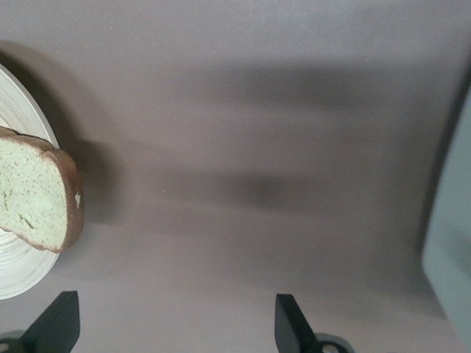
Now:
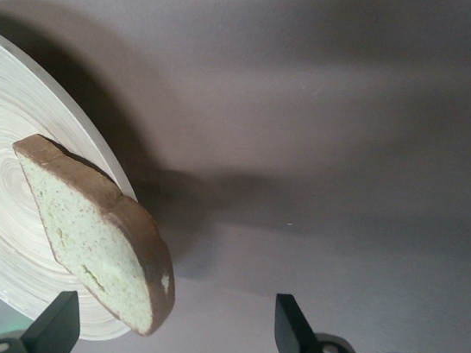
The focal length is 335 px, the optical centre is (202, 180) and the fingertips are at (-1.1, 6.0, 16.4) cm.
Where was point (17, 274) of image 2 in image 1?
out of view
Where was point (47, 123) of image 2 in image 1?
[6, 115]
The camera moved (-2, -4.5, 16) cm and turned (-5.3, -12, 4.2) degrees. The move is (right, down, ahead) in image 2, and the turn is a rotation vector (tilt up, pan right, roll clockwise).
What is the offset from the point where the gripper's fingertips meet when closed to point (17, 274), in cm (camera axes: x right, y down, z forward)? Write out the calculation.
In image 1: out of view, so can't triangulate
Estimated depth: about 34.8 cm
Right of the camera: about -19.4 cm
Down from the camera: about 9.9 cm
From the fingertips = (right, down, depth) - fingertips = (-19.4, 9.9, 34.8) - (-1.1, 6.0, 16.4) = (-18.3, 3.9, 18.4) cm
Between the fingers? no
